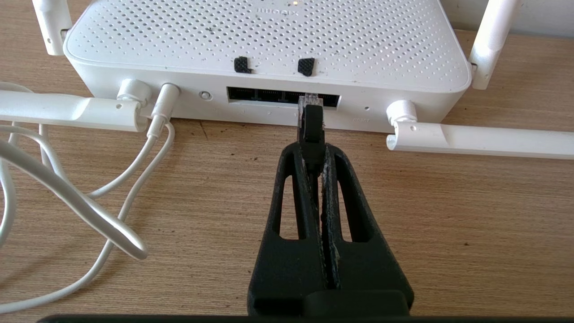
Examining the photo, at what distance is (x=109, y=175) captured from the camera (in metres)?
0.15

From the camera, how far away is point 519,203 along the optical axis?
0.16 meters

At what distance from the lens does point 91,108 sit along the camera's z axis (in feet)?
0.44

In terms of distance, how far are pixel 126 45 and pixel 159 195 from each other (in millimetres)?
78

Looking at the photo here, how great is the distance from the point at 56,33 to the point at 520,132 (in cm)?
25.8

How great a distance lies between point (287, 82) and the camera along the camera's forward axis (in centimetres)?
14.4

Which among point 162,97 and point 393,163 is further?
point 393,163

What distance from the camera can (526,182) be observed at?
0.540 ft

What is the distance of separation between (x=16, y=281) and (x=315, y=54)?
0.17 m

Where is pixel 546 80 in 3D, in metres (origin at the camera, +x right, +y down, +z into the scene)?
(0.193, -0.065, 0.211)

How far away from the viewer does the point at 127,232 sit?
116 millimetres

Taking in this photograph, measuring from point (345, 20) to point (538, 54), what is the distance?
17.5cm

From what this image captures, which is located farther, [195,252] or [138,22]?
[138,22]

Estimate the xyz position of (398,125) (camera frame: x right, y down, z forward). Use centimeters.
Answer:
(5.6, -2.1, 14.5)

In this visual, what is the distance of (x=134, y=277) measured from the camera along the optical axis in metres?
0.12

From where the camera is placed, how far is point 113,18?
15.4 cm
